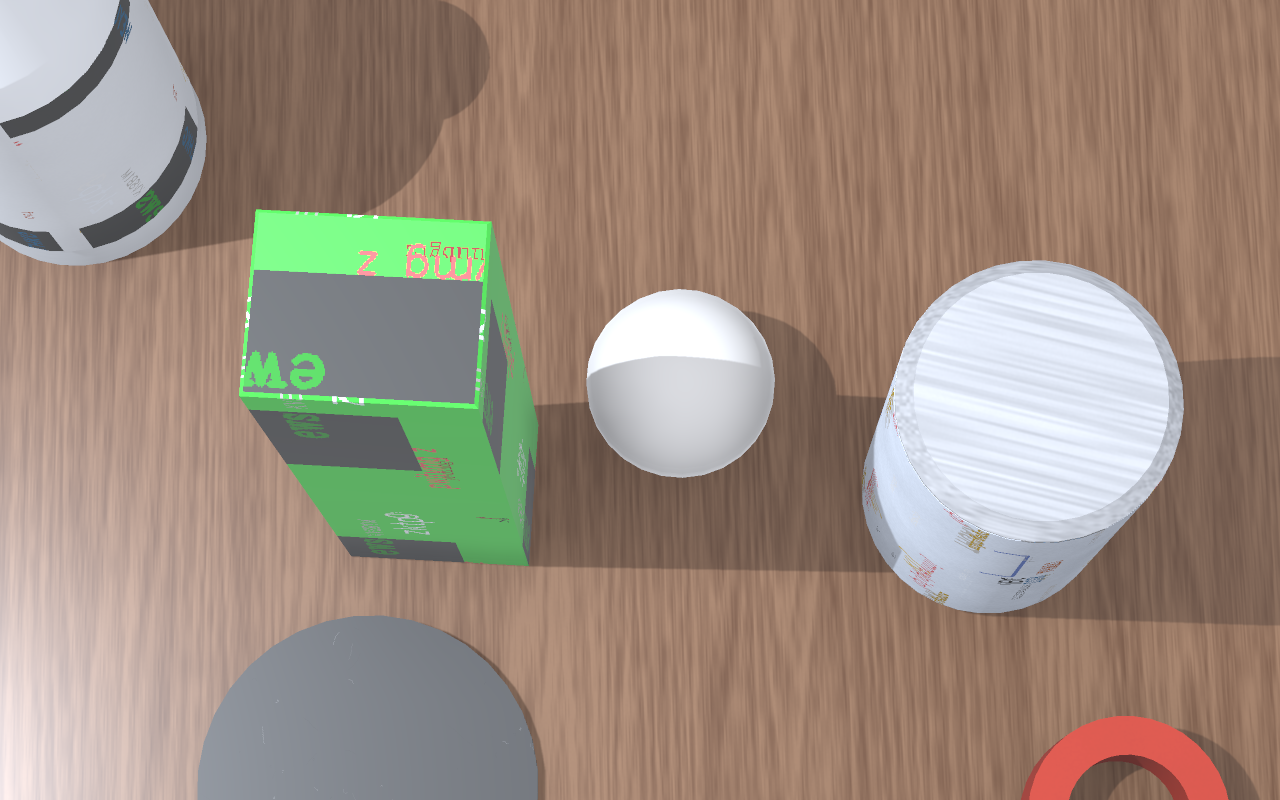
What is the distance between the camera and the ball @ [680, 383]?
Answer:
Looking through the camera, the ball @ [680, 383] is about 70.8 cm away.
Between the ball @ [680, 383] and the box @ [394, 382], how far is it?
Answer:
The 3D distance between the box @ [394, 382] and the ball @ [680, 383] comes to 16.4 cm.
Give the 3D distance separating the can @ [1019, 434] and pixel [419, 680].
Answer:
Measured in 3D, the distance from the can @ [1019, 434] to pixel [419, 680] is 19.2 cm.
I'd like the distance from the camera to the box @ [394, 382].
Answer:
Judging by eye, the box @ [394, 382] is 55.4 cm from the camera.
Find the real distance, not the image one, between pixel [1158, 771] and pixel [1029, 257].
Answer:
The distance of pixel [1158, 771] from pixel [1029, 257] is about 14.4 cm.
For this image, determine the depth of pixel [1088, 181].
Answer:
The camera depth at pixel [1088, 181] is 76.9 cm.
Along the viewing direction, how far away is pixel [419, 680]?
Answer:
The camera is separated from pixel [419, 680] by 73.7 cm.
